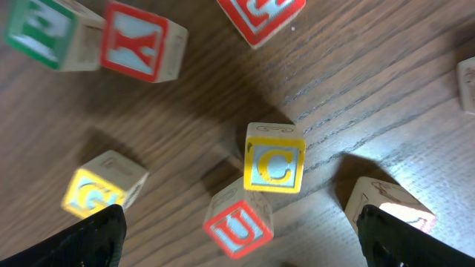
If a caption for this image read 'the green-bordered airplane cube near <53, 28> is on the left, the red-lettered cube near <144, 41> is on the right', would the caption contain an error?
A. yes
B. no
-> B
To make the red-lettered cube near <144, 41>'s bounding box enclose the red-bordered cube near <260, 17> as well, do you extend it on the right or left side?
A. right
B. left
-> A
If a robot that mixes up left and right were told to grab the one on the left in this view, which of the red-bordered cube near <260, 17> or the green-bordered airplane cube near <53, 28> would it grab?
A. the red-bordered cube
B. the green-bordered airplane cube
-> A
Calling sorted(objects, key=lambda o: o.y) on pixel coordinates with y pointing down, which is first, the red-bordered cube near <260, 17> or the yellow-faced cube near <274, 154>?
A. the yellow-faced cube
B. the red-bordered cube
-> B
